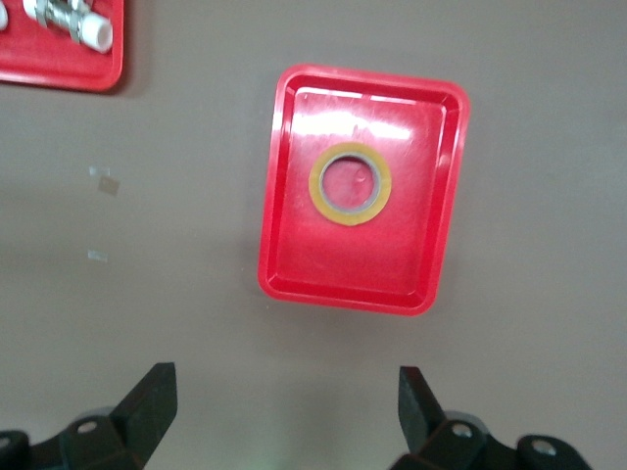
the tape at pixel [349, 217] lateral side vs the fingertips: right
Image vertical correction to aim the gripper at the tape at pixel [349, 217]: up
